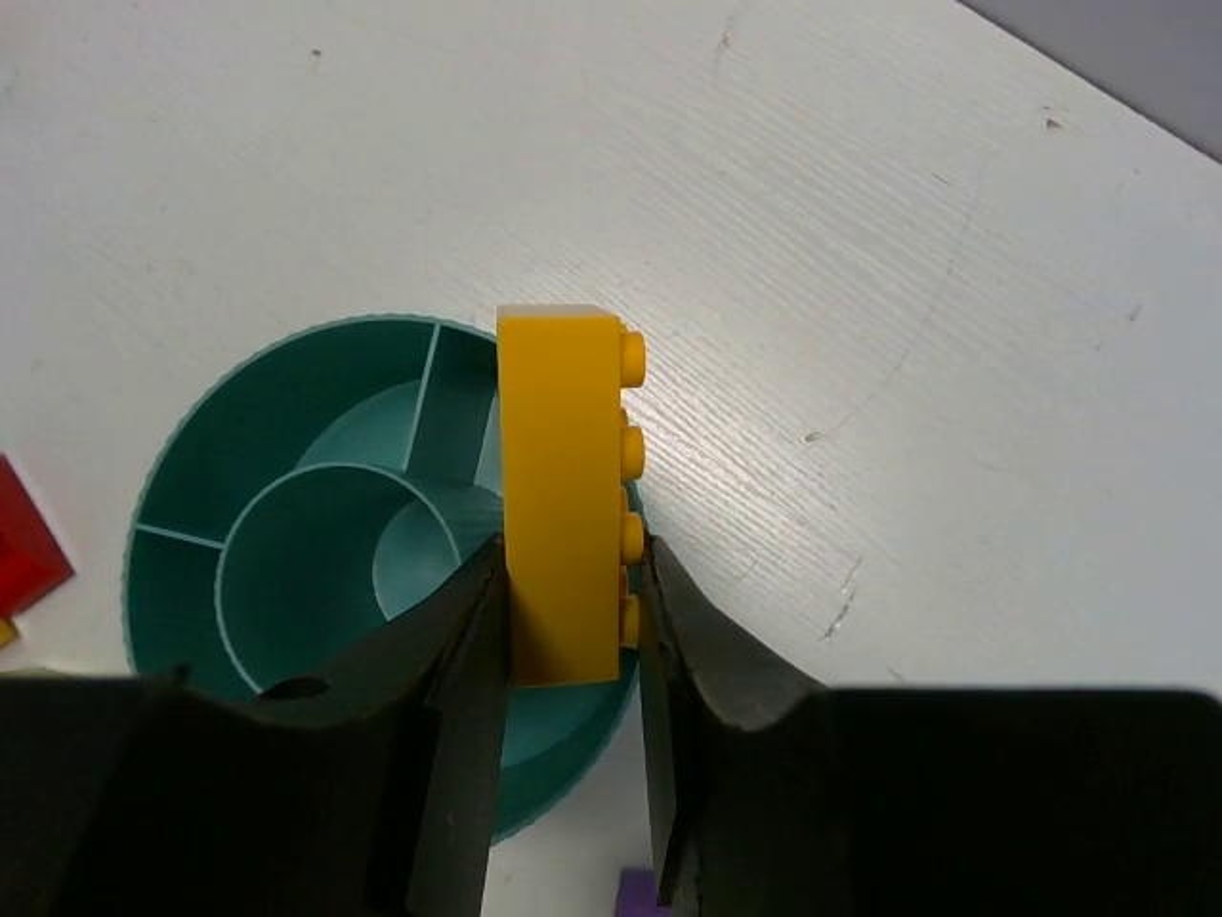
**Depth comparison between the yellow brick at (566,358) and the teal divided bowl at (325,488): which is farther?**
the teal divided bowl

